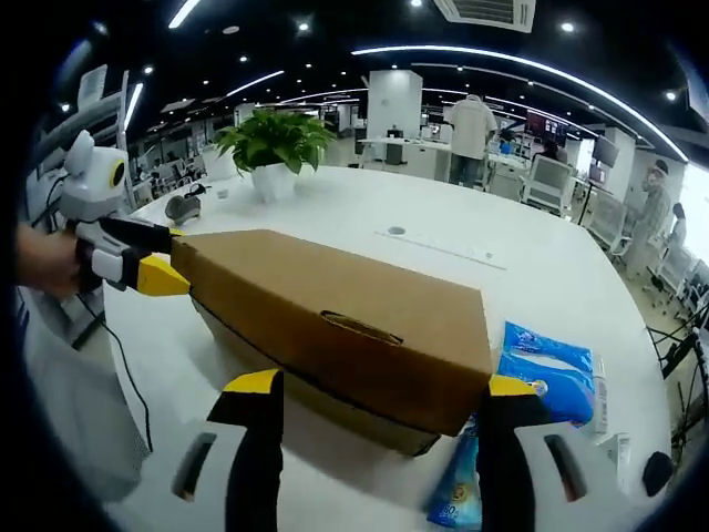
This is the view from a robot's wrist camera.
Say which is more distant from the camera: the spot at pixel (450, 100) or the spot at pixel (311, 194). Tell me briefly.
Answer: The spot at pixel (450, 100) is deeper.
quick check: the spot at pixel (326, 442) or the spot at pixel (398, 223) closer to cam? Tell me briefly.
Answer: The spot at pixel (326, 442) is in front.
distance from camera to the spot at pixel (403, 233)? Tell me briefly.
Answer: 0.515m from the camera.
The spot at pixel (363, 134) or the spot at pixel (504, 166), farther from camera? Tell me briefly.
Answer: That's the spot at pixel (363, 134).
How far would I have to move to get from the spot at pixel (326, 442) to the spot at pixel (311, 194) in a straight line? Tell me briefly.
Answer: approx 0.723m
